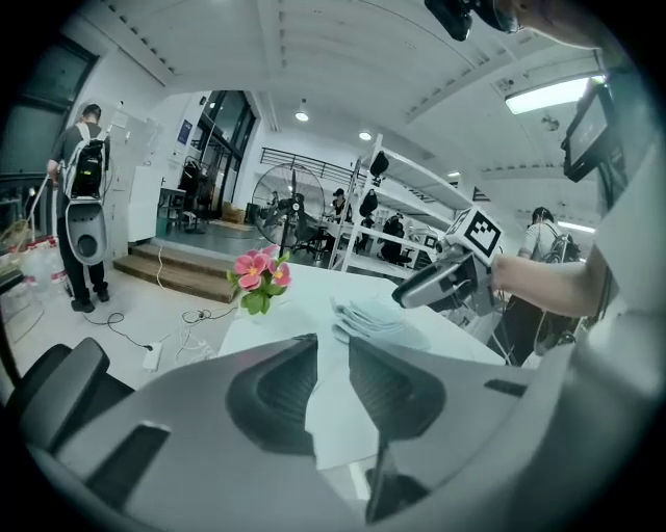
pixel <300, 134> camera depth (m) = 6.05
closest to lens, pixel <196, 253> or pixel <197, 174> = pixel <196, 253>
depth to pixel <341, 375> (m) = 0.22
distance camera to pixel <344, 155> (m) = 6.58
